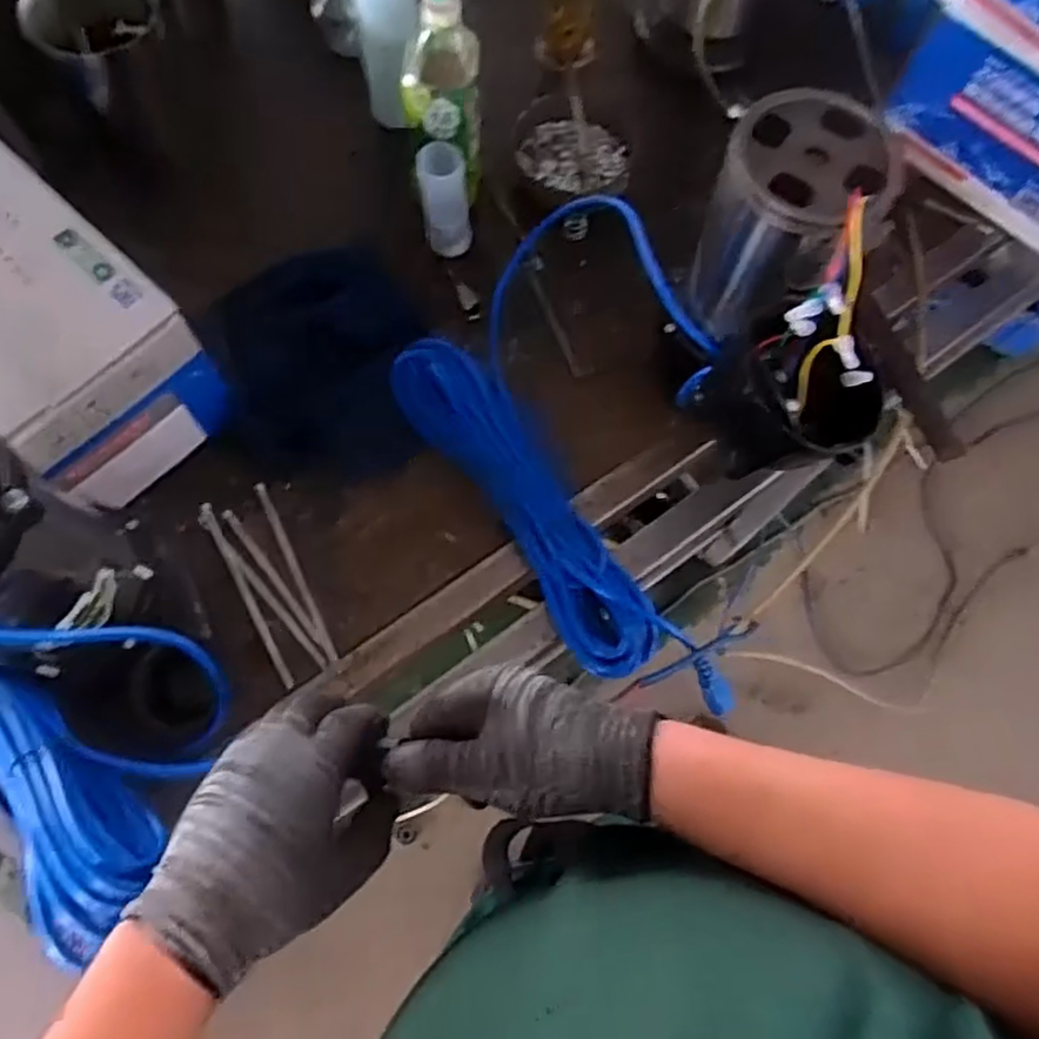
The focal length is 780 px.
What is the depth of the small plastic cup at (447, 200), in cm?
81.1
